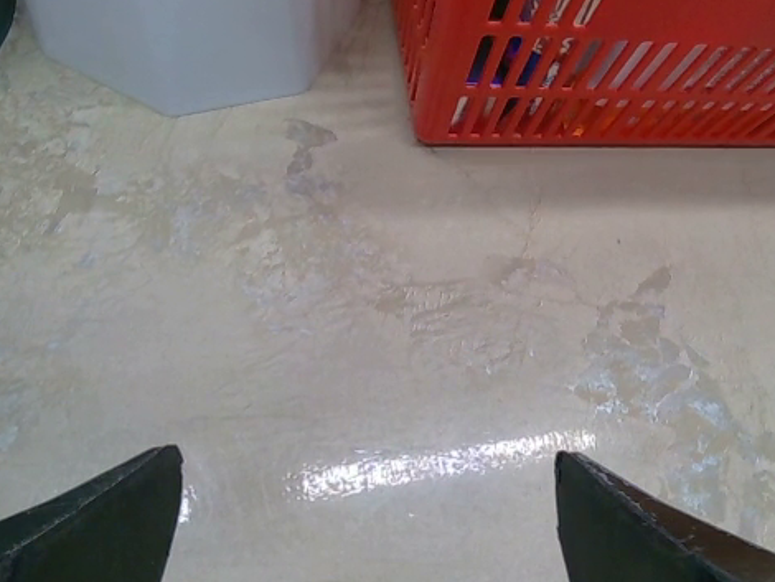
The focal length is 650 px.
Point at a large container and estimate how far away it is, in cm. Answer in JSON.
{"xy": [187, 33], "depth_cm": 34.3}
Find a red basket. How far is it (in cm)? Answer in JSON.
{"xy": [531, 50], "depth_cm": 32.9}
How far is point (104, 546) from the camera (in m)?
0.108
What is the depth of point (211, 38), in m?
0.351
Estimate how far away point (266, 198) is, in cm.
38.6
